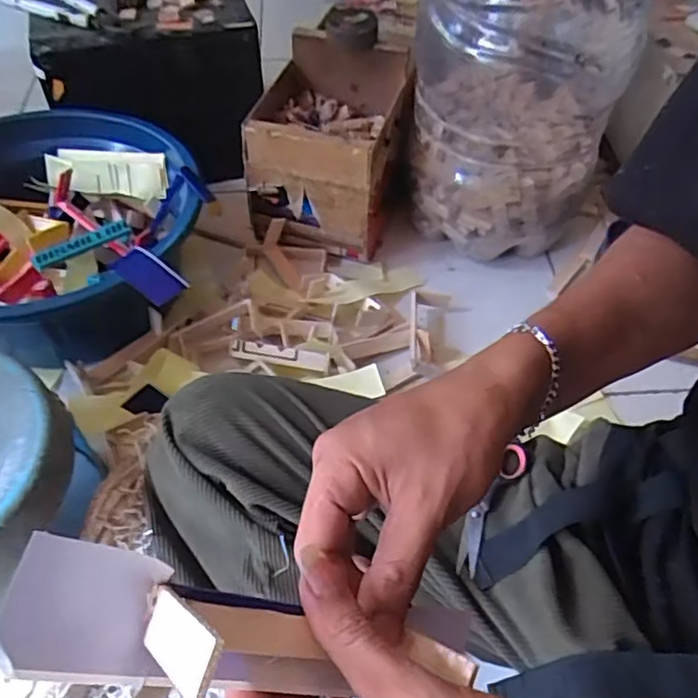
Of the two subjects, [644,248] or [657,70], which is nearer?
[644,248]

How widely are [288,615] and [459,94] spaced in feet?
2.538

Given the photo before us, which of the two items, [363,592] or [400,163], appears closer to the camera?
[363,592]

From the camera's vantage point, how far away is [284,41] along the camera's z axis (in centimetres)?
146.0

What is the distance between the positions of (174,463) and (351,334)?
13.56 inches

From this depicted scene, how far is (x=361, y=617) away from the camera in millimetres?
224

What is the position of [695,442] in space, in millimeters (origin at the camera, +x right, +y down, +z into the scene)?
(230, 65, 422)

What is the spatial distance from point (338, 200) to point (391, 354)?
7.72 inches

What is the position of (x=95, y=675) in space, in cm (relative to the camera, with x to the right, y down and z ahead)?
(-7.8, 10.0, 18.1)

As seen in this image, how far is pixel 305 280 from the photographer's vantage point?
82.3 centimetres

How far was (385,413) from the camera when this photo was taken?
27.9cm

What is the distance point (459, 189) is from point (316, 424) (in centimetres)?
42.0

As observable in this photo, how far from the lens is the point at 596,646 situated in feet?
1.278

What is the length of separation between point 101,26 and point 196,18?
0.120m

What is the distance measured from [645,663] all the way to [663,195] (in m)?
0.272

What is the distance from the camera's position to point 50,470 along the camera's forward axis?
476mm

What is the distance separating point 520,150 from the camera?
0.751 meters

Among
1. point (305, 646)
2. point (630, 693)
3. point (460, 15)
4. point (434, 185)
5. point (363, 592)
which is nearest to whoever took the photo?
point (305, 646)

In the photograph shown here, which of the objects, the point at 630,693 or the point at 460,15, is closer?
the point at 630,693

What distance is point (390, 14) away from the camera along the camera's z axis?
0.976 m

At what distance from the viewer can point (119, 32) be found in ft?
2.656

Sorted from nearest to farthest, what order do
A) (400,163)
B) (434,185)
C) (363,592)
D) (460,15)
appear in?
(363,592)
(460,15)
(434,185)
(400,163)

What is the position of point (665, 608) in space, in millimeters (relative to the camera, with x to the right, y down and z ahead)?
(204, 169, 395)
